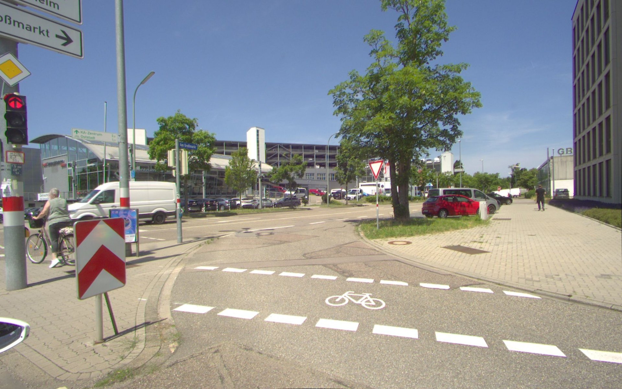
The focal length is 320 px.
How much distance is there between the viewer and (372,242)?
36.3 ft

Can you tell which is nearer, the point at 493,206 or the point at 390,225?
the point at 390,225

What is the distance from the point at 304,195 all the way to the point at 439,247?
151 ft

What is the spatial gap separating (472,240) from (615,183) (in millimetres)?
23786

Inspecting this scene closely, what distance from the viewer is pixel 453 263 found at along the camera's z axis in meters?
7.64

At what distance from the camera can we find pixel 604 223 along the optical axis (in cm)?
1344

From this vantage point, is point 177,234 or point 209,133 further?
point 209,133

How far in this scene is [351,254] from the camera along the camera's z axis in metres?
8.84

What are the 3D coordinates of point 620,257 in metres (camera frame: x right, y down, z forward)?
(7.22, 1.28, 7.43)

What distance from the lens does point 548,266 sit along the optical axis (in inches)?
273

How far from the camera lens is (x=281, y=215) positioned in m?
26.6

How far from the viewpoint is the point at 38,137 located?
5136cm

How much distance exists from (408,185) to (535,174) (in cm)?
7837

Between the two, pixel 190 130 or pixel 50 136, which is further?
pixel 50 136

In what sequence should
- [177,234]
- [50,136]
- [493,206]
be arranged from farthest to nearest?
[50,136], [493,206], [177,234]

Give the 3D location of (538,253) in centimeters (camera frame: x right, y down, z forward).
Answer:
(577, 130, 809)

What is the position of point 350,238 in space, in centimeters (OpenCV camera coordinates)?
(155, 142, 1250)

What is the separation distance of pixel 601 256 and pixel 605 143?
28.1m

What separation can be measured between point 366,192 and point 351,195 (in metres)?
10.6

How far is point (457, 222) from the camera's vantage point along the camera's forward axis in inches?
562

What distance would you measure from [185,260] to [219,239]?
3711 mm

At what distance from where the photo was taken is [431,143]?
13.2 m

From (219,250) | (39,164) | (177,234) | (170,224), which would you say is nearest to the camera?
(219,250)
